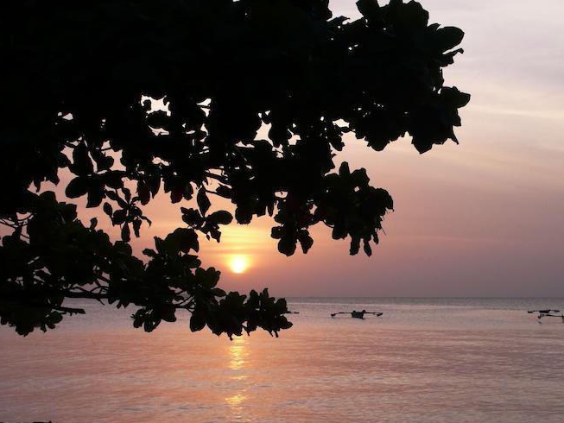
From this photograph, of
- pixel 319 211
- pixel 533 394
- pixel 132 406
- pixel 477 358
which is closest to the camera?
pixel 319 211

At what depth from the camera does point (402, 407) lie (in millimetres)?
31315

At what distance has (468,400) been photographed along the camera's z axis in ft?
111

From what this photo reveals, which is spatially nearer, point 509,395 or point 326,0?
point 326,0

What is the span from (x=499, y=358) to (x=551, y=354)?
6.98 meters

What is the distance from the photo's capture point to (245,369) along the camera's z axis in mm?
46541

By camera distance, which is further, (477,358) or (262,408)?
(477,358)

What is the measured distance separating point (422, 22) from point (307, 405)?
2905 centimetres

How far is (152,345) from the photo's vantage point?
221 ft

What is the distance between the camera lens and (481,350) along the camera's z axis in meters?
65.1

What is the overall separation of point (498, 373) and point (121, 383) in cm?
2152

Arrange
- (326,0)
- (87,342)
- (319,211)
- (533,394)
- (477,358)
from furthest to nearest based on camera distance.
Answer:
(87,342) → (477,358) → (533,394) → (319,211) → (326,0)

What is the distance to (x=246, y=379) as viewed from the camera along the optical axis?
135ft

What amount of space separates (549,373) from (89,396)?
26856 mm

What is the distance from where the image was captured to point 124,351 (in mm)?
59884

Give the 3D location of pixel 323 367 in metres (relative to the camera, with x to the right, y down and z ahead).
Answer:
(2.53, 9.47, 48.34)

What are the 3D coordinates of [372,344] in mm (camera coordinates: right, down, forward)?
(8087, 11894, 70678)

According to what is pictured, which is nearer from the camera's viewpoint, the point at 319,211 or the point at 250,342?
the point at 319,211

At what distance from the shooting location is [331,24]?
4.39 m

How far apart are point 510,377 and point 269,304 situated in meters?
39.0

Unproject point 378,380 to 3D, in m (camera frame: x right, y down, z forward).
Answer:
(5.00, 8.73, 40.97)

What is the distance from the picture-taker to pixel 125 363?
48.7 meters

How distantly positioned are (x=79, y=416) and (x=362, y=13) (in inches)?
1030
